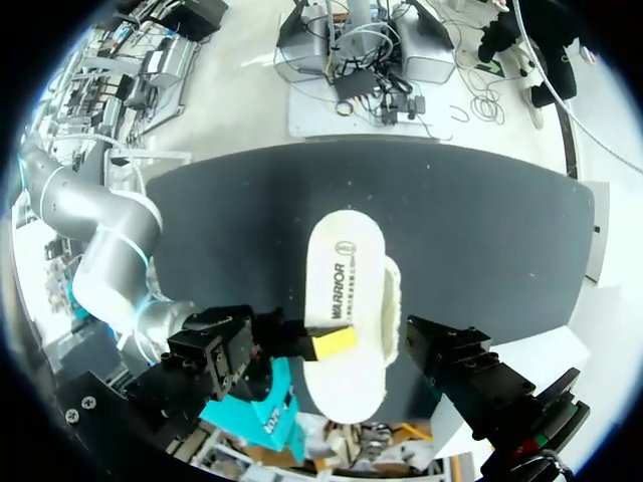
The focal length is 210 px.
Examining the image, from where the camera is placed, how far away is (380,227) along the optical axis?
317mm

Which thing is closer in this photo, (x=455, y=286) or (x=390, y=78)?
(x=455, y=286)

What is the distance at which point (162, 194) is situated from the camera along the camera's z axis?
394mm

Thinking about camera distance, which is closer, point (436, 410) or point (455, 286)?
point (455, 286)

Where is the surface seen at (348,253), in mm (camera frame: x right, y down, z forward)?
(14, 4, 177)

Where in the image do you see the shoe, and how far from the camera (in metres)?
(395, 301), 0.282 metres

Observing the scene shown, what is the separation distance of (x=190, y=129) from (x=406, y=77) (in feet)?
4.655

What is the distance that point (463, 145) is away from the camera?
2.752 ft

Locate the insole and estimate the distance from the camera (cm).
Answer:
(342, 280), 18.0 cm

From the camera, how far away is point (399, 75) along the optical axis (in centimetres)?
71.2

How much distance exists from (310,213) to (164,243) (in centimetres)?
41.6

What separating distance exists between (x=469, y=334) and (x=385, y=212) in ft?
0.856

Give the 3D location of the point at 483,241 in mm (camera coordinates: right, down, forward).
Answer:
(252, -12, 285)

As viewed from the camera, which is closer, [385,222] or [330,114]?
[385,222]

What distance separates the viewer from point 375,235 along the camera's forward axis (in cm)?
17.1

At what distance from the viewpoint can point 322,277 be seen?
0.182 metres

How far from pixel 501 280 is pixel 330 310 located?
0.330m

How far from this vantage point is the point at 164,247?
1.417 feet

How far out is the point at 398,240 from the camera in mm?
316
